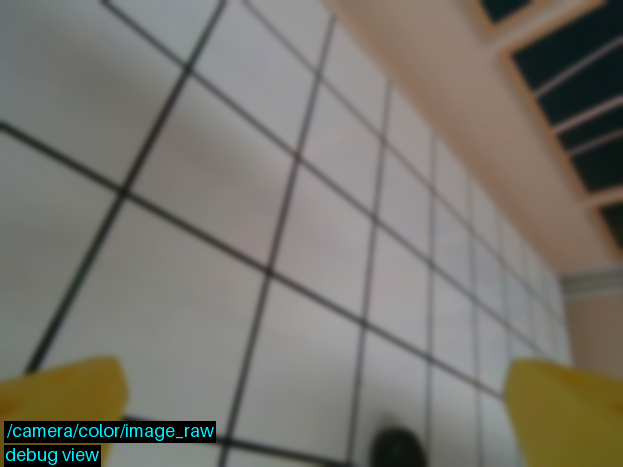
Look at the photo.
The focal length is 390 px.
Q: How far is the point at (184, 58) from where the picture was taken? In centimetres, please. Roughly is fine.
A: 25 cm, roughly.
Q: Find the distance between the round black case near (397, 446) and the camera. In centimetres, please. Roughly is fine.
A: 27 cm from the camera.
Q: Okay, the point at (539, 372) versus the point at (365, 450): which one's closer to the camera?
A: The point at (539, 372) is in front.
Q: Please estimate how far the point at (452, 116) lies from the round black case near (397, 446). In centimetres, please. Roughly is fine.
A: Around 42 cm, point to point.
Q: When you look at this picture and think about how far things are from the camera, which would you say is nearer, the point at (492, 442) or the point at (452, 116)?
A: Should be the point at (492, 442).
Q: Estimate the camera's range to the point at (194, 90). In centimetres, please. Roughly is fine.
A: 25 cm or so.
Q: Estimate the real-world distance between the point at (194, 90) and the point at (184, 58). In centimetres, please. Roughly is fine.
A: Estimated: 2 cm.
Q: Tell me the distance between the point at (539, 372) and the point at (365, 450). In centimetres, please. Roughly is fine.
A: My estimate is 23 cm.
